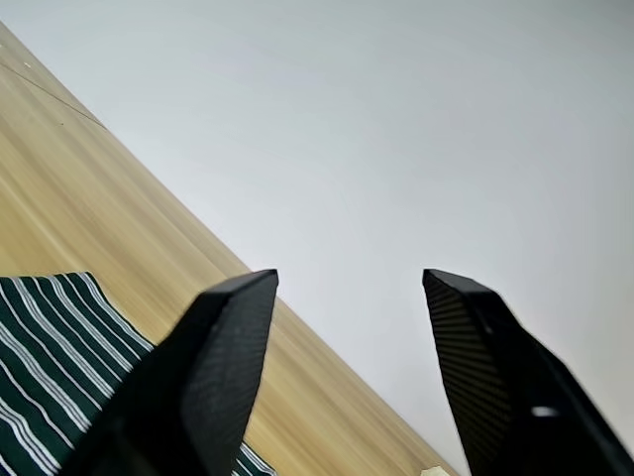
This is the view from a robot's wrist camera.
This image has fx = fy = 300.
Could you estimate how far the spot at (421,440) is from the camera? Reply in plain English. About 25.0 inches.
Could you estimate how far the spot at (209,160) is from the camera? Reply in plain English. About 25.5 inches.
Could you estimate how far the spot at (147,225) is from the camera? Reply in plain English. About 19.4 inches.
